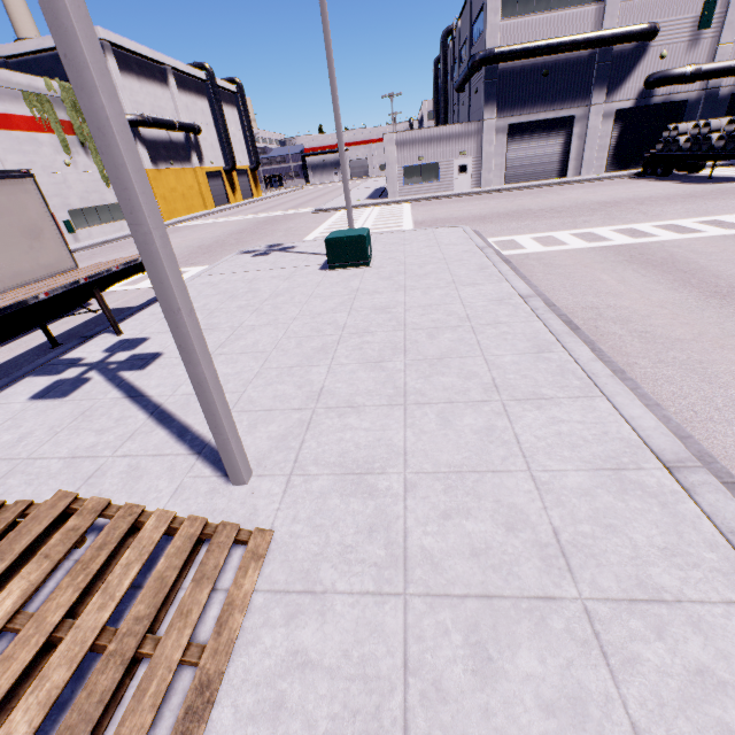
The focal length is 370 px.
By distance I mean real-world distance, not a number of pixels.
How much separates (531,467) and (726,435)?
246 centimetres

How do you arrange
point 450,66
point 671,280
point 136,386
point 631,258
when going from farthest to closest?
point 450,66 > point 631,258 > point 671,280 > point 136,386

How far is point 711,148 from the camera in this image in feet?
71.5

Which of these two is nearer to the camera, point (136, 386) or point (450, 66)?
point (136, 386)

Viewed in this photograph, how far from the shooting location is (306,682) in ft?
7.78

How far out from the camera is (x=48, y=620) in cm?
246

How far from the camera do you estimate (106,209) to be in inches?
1259

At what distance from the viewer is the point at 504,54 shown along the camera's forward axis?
26469 mm

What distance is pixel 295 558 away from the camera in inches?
124

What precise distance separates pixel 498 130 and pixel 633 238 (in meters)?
22.9

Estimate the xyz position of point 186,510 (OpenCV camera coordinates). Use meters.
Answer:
(-1.85, 1.46, 3.75)

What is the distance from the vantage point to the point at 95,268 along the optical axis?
9172mm

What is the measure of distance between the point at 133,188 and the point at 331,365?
3.92 m

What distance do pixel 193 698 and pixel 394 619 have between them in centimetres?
134

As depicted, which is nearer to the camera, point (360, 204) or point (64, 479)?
point (64, 479)

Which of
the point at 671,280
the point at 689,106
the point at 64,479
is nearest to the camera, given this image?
the point at 64,479

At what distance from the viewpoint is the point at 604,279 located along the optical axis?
9.09 metres

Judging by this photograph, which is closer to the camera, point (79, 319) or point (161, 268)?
point (161, 268)

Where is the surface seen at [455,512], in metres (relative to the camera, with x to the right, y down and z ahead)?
(0.80, 1.33, 3.37)

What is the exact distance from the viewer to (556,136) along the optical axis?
2975 centimetres

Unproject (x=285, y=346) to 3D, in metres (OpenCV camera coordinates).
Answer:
(-1.58, -0.41, 7.07)

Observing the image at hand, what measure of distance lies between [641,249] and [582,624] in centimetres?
1204

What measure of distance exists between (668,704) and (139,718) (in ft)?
10.0
